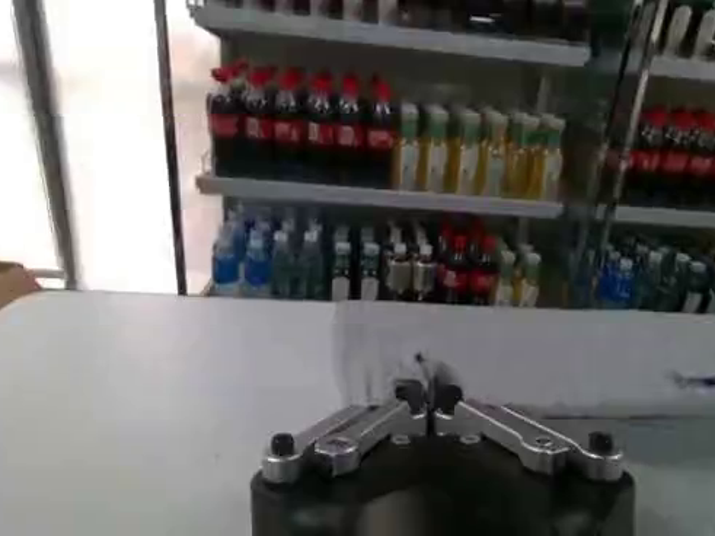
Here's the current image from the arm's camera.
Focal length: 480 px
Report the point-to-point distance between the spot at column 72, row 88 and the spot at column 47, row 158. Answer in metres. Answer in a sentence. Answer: The Euclidean distance from the spot at column 72, row 88 to the spot at column 47, row 158 measures 0.25 metres.
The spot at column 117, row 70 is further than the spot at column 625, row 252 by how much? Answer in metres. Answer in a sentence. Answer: The additional distance from the camera to the spot at column 117, row 70, beyond the spot at column 625, row 252, is 0.34 metres.
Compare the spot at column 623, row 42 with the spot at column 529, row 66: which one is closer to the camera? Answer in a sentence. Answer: For the spot at column 623, row 42 versus the spot at column 529, row 66, closer to the camera is the spot at column 623, row 42.
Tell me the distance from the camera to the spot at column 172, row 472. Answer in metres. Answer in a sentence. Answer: Looking through the camera, the spot at column 172, row 472 is about 0.25 metres away.
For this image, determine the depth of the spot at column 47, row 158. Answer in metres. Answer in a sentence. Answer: The spot at column 47, row 158 lies at roughly 1.73 metres from the camera.
